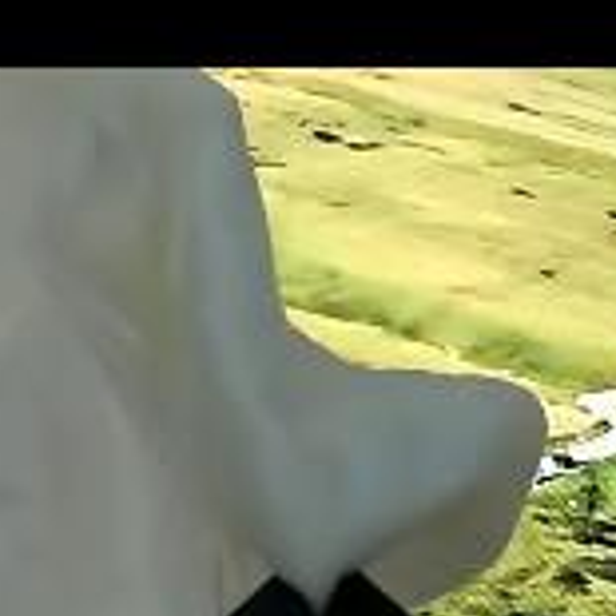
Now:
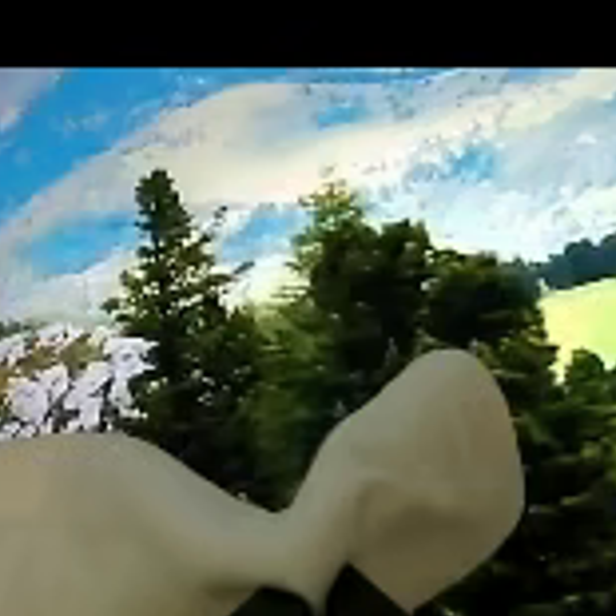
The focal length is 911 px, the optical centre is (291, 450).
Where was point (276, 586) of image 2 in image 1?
moved
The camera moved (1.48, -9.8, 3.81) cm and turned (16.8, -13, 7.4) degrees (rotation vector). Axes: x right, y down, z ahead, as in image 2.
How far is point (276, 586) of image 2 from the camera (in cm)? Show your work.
Match in image 1: it moved, so can't triangulate
Estimated depth ~ 17.1 cm
